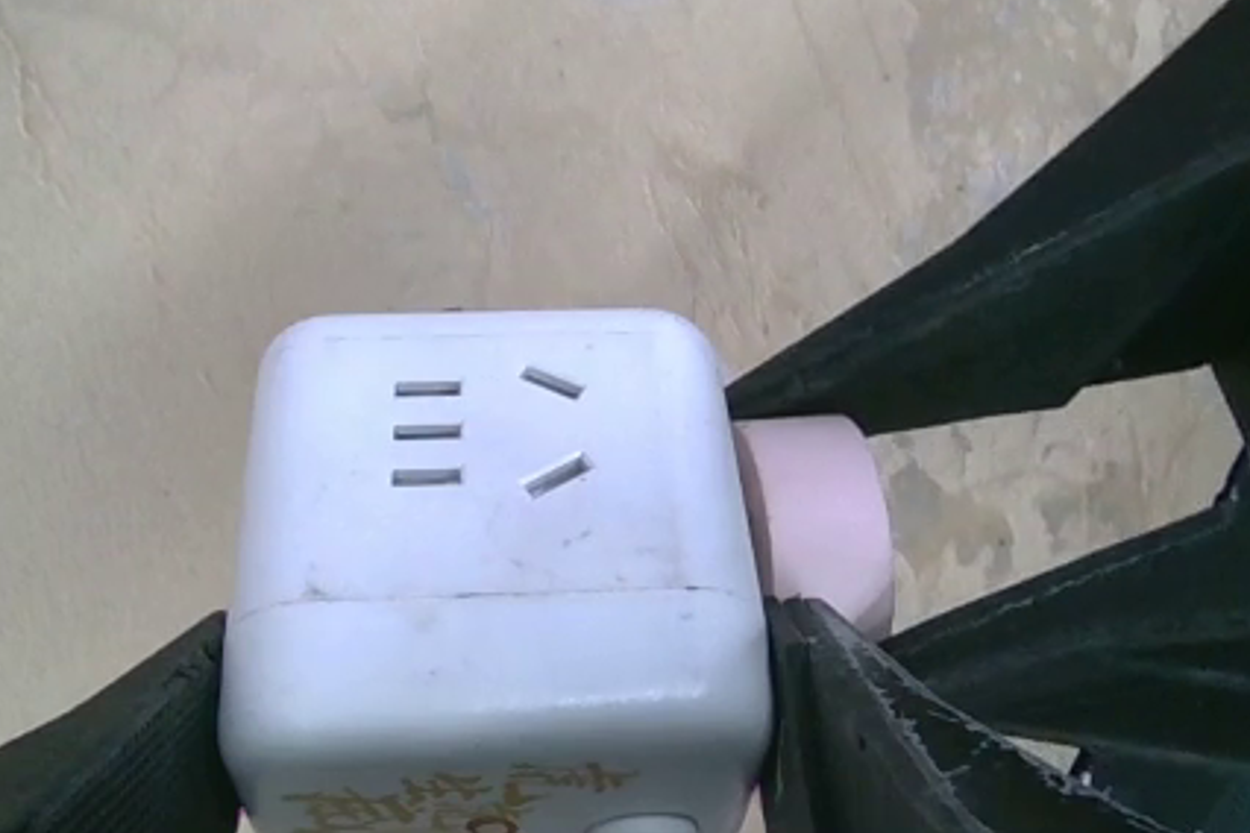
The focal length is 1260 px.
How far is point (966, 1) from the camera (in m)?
0.384
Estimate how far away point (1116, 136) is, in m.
0.143
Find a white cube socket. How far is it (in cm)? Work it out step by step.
Location: (494, 655)
Endpoints: (230, 620), (761, 609)
Span in the image = sqrt((761 - 230)**2 + (620 - 609)**2) = 531 px
Actual span ~ 5.4 cm
Depth = focal length * actual span / span in the image = 1260 * 5.4 / 531 = 12.8 cm
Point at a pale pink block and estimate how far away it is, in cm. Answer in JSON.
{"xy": [811, 485], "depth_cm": 15.4}
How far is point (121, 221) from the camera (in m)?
0.267
